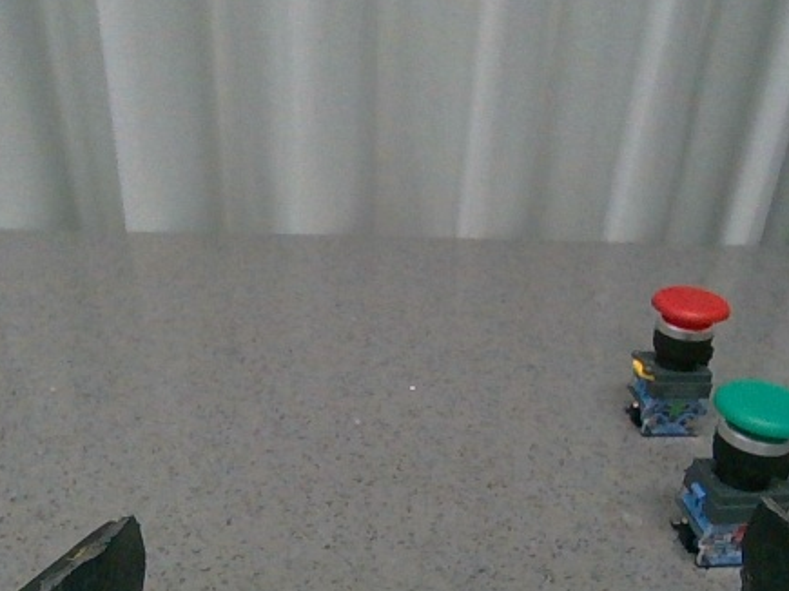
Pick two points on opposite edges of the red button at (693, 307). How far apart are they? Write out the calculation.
Real size: about 3.6 cm
Endpoints: (655, 307), (728, 307)
Size in the image = 728 - 655 = 73 px
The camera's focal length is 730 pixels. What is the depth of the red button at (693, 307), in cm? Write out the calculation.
Distance = focal length * real size / size in the image = 730 * 3.6 / 73 = 36.0 cm
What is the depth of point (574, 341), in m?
0.504
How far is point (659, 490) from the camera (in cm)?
35.8
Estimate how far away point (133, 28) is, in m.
0.618
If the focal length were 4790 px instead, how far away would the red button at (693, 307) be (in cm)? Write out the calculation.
Distance = focal length * real size / size in the image = 4790 * 3.6 / 73 = 236.2 cm
